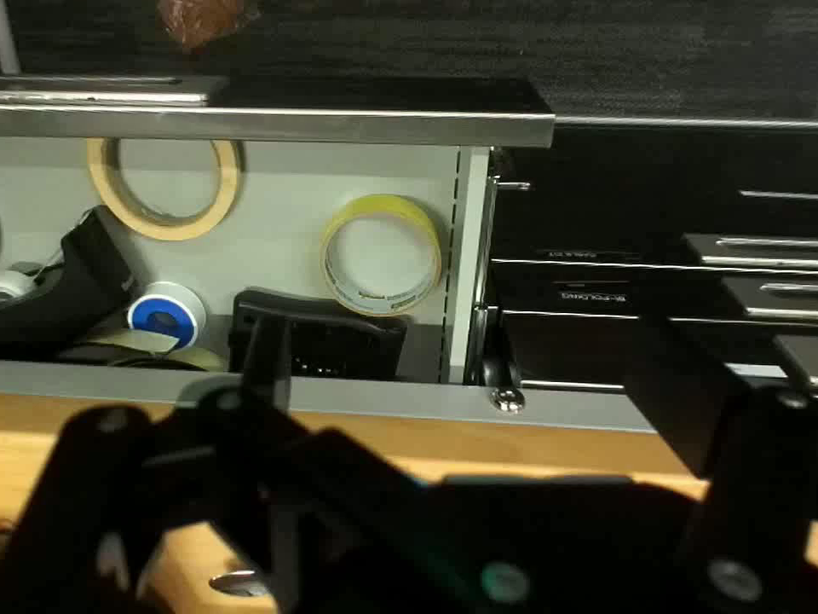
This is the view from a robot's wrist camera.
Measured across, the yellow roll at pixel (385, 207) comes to 8.9cm.
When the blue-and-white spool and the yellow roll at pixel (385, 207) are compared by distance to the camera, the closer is the yellow roll.
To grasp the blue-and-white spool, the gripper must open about 5.5cm.
